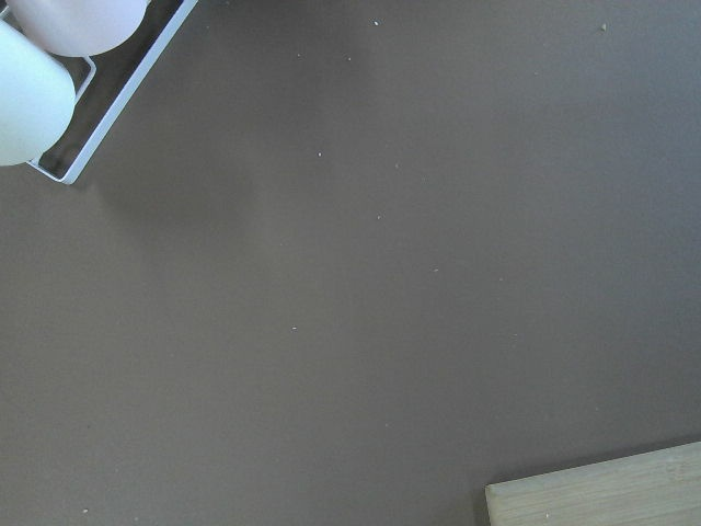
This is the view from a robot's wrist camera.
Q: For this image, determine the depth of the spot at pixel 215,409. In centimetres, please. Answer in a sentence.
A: Its depth is about 38.9 centimetres.
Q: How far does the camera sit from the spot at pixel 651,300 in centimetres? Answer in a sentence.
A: The depth is 40.9 centimetres.
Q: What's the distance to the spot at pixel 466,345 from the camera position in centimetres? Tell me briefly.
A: Around 40.0 centimetres.
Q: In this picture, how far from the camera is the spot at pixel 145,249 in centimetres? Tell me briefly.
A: About 39.0 centimetres.
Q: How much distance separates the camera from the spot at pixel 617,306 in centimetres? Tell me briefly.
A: Approximately 40.7 centimetres.
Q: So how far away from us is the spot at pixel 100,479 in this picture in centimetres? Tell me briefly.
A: Roughly 38.4 centimetres from the viewpoint.
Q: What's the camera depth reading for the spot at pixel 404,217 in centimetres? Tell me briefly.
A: Close to 40.0 centimetres.
